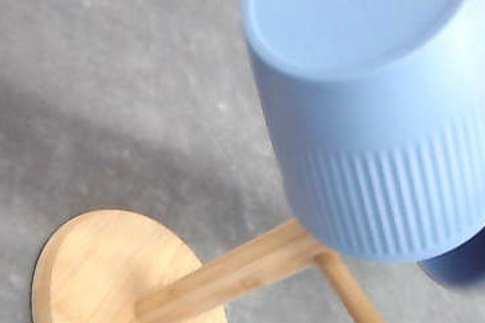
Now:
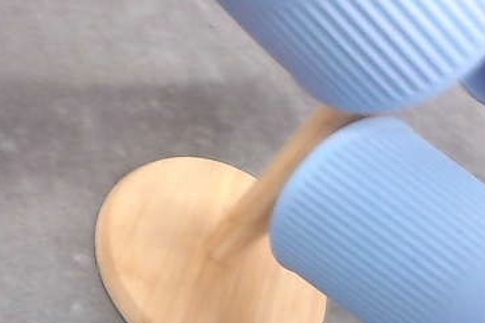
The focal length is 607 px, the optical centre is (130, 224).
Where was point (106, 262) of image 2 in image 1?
[41, 292]
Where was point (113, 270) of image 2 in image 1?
[46, 303]
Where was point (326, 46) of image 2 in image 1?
[350, 195]
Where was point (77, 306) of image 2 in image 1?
out of view
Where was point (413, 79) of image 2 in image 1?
[405, 248]
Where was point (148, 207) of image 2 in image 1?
[95, 252]
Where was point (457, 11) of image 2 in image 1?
[464, 209]
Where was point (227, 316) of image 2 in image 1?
out of view
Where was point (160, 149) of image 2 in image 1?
[119, 199]
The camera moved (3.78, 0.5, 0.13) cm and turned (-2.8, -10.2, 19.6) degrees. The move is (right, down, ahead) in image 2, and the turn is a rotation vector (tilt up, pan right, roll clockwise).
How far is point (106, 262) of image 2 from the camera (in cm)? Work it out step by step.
In image 1: (41, 292)
Lens distortion: small
Corrected for the turn = (41, 292) rotated by (2.8, 10.2, -19.6) degrees = (170, 270)
Shift in x = 170 - 106 = 64 px
Pixels from centre = 170 - 130 = 40 px
Depth = (focal length * move right - pixels from centre * move ahead) / shift = (607 * 3.78 - 40 * 0.13) / 64 = (2294.46 - 5.2) / 64 = 2289.26 / 64 = 35.8 cm
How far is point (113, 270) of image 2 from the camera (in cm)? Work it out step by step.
In image 1: (46, 303)
Lens distortion: small
Corrected for the turn = (46, 303) rotated by (2.8, 10.2, -19.6) degrees = (179, 278)
Shift in x = 179 - 113 = 66 px
Pixels from centre = 179 - 130 = 49 px
Depth = (focal length * move right - pixels from centre * move ahead) / shift = (607 * 3.78 - 49 * 0.13) / 66 = (2294.46 - 6.37) / 66 = 2288.09 / 66 = 34.7 cm
